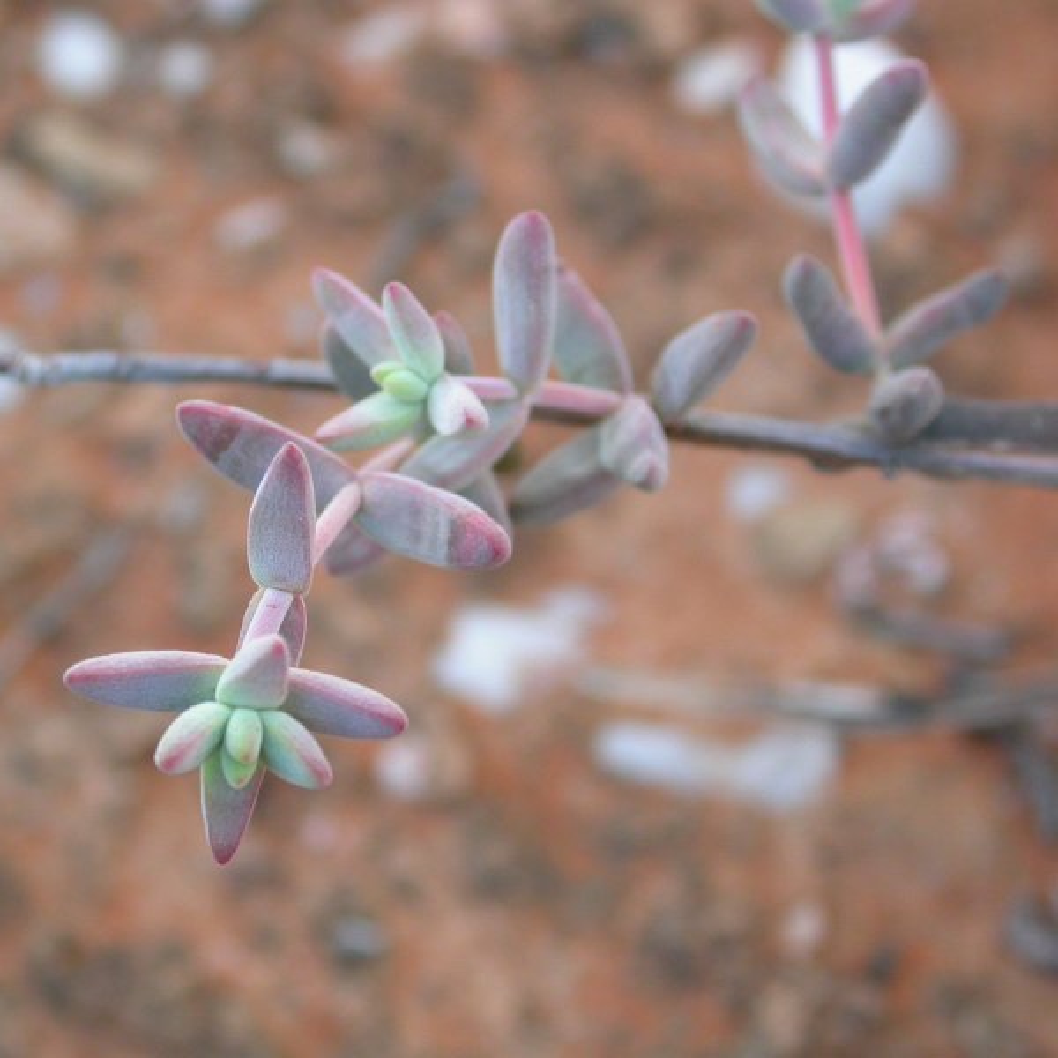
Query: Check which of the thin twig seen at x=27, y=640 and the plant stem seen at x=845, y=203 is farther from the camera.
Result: Probably the thin twig.
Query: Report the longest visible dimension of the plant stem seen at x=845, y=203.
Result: I'd say 0.021 m.
